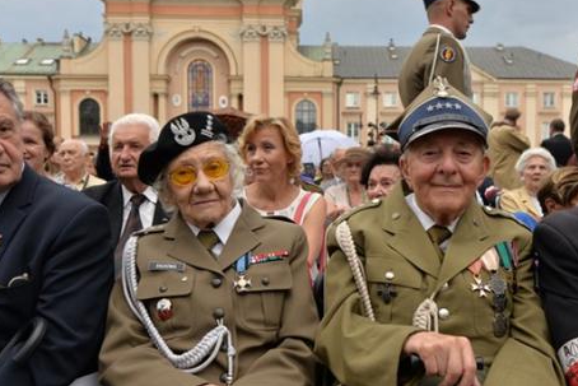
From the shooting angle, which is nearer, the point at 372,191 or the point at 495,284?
the point at 495,284

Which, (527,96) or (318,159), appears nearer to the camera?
(318,159)

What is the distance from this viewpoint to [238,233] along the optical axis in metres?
3.22

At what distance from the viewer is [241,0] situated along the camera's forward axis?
180ft

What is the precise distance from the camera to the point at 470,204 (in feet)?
9.38

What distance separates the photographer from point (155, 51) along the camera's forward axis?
55.1 metres

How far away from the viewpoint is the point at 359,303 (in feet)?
9.04

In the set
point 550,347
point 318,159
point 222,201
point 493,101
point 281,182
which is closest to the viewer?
point 550,347

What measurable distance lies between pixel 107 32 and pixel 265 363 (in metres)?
55.3

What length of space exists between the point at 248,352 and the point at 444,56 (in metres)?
2.48

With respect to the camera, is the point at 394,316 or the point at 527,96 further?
the point at 527,96

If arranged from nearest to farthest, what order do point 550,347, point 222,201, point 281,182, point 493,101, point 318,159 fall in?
point 550,347 → point 222,201 → point 281,182 → point 318,159 → point 493,101

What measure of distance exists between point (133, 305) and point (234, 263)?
1.58ft

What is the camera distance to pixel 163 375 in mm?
2800

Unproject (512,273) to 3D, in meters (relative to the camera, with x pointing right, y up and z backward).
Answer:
(0.92, -0.33, -2.74)

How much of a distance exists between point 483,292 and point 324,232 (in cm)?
220

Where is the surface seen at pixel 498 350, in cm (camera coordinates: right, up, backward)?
(83, -63, -265)

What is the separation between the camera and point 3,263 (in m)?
2.92

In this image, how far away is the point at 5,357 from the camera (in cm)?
279

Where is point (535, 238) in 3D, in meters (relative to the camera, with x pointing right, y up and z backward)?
(1.01, -0.19, -2.74)

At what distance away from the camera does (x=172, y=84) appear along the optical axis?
183ft

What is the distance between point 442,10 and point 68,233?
10.1ft

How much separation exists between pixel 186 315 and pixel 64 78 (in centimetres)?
5627
